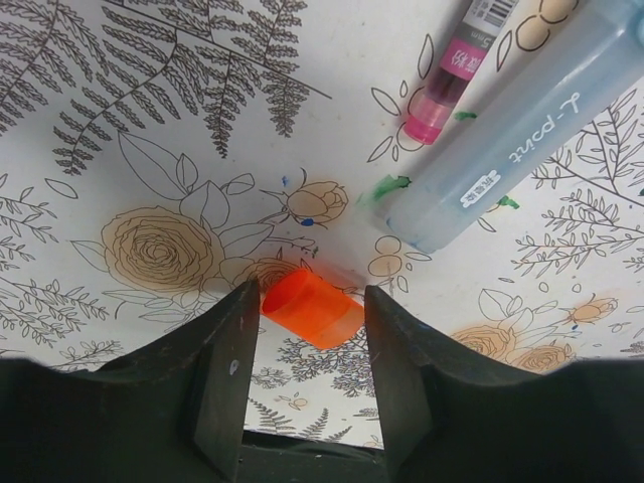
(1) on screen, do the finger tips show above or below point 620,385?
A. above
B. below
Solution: A
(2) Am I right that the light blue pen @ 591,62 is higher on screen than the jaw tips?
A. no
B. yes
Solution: B
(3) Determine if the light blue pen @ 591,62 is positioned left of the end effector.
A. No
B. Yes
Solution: A
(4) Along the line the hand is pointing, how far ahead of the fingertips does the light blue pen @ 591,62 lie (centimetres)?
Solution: 0.9 cm
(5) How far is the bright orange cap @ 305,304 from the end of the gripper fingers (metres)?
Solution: 0.010 m
